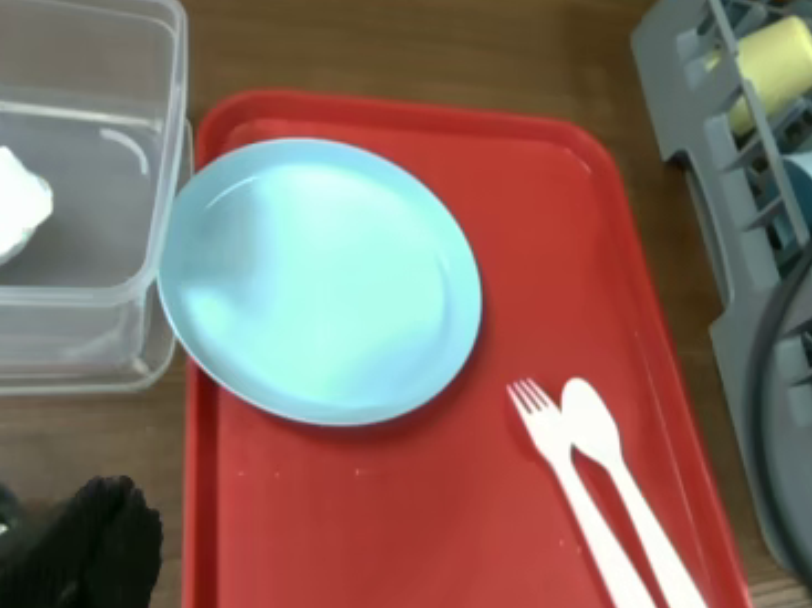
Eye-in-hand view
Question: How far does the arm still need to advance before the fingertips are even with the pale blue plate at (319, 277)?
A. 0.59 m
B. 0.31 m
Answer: B

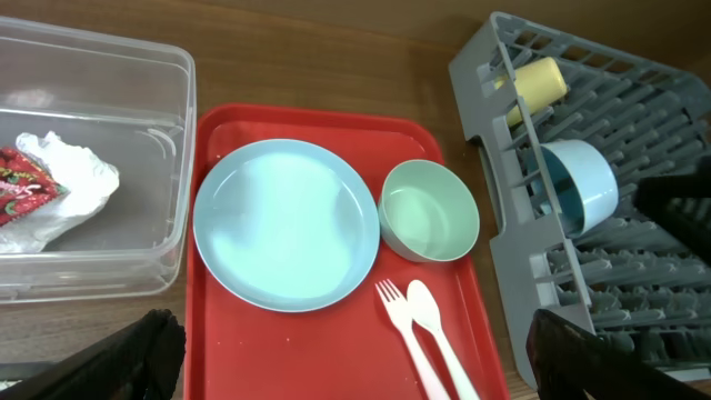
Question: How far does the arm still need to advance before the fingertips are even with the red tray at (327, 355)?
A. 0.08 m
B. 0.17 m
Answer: B

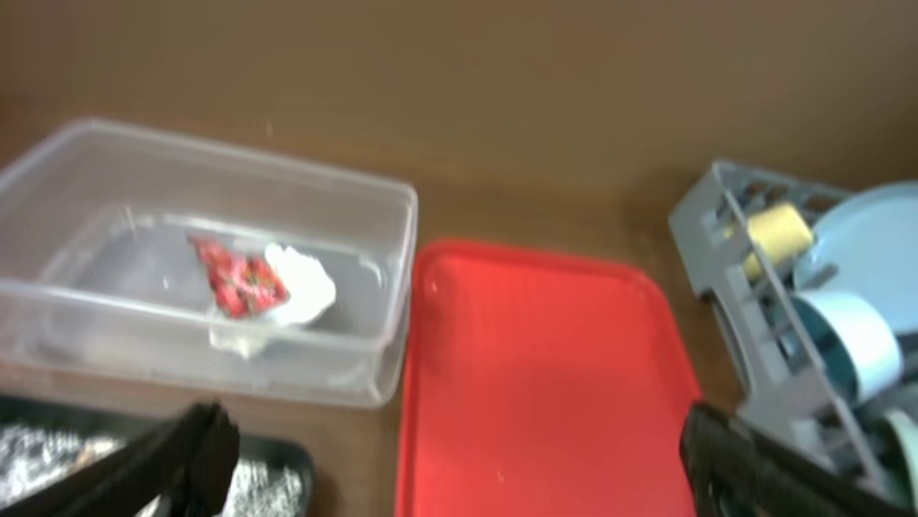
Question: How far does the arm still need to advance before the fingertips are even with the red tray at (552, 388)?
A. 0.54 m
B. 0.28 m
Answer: B

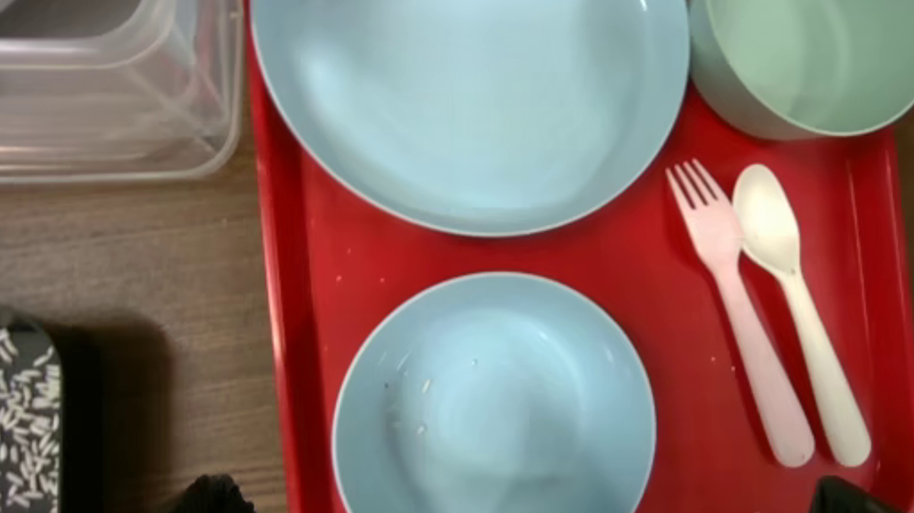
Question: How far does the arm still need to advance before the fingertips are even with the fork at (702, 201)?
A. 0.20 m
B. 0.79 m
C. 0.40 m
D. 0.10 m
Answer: A

